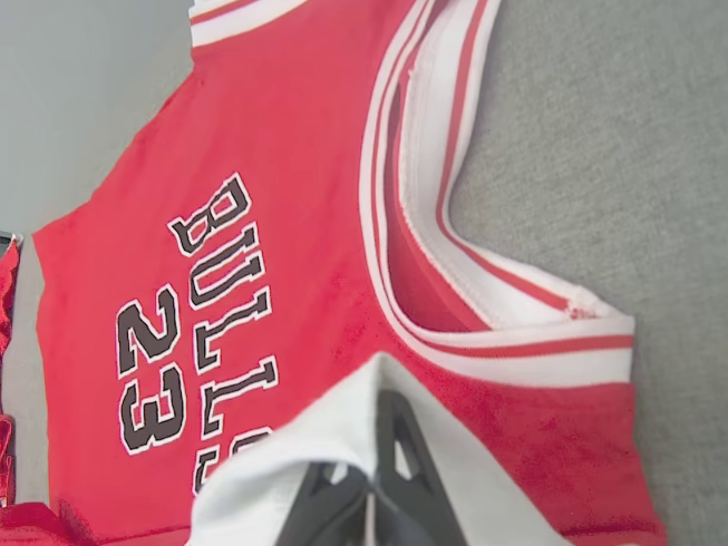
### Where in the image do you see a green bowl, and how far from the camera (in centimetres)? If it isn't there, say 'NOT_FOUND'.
NOT_FOUND

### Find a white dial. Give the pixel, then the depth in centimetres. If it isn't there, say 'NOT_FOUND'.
NOT_FOUND

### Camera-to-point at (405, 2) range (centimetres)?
22.8 centimeters

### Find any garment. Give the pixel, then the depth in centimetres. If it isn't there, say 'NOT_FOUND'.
(277, 249), 26.1 centimeters

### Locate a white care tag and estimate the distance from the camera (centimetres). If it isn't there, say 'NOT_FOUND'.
NOT_FOUND

